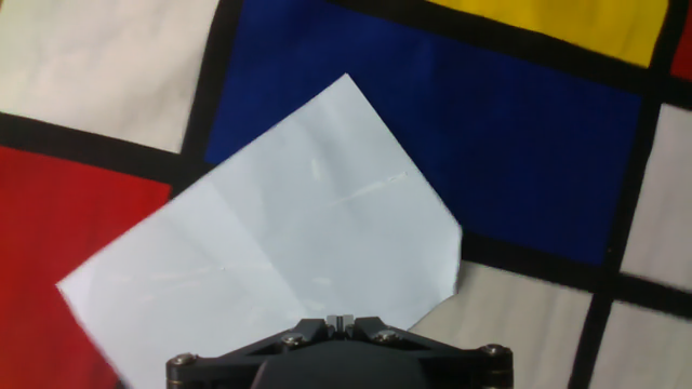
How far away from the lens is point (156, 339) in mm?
391

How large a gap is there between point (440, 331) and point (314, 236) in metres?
0.132

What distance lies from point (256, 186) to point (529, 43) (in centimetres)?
26.2

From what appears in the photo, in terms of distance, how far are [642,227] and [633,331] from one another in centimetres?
9.0

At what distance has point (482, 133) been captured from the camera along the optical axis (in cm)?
41.6

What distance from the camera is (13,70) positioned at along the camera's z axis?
387 mm

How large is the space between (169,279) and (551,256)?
12.54 inches

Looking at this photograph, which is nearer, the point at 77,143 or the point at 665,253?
the point at 77,143

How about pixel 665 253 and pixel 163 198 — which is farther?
pixel 665 253

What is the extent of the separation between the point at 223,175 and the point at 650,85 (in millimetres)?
375

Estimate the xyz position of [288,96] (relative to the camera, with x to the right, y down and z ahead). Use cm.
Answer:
(-5.1, -7.7, 40.4)

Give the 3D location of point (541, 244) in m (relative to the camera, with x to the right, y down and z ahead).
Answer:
(0.163, 0.047, 0.417)

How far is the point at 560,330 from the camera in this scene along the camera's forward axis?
0.417 m

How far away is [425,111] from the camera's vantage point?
412mm

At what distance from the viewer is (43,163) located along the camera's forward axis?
38.8 centimetres

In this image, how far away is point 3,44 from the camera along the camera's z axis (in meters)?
0.387

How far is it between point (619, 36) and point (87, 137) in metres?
0.454

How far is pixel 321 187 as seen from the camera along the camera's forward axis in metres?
0.404

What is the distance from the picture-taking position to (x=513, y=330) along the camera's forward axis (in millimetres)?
414

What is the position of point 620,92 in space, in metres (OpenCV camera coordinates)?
(0.235, -0.085, 0.426)
